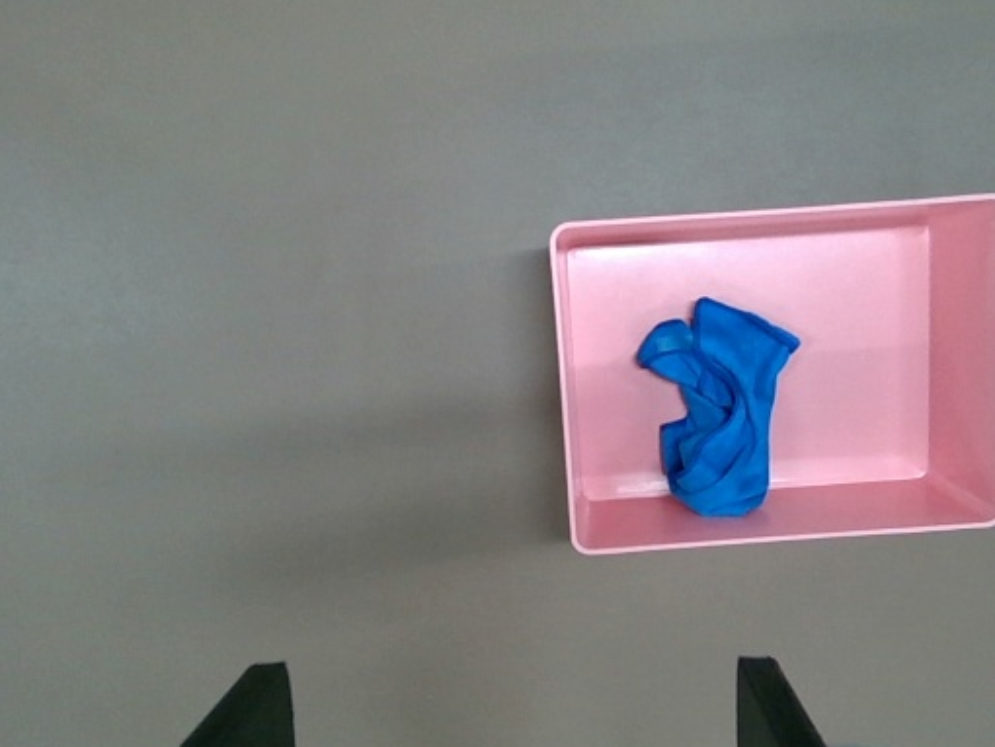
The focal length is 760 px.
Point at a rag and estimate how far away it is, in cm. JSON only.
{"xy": [718, 406], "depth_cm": 60.5}
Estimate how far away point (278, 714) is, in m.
0.144
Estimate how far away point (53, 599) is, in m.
0.670
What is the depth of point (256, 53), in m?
0.595
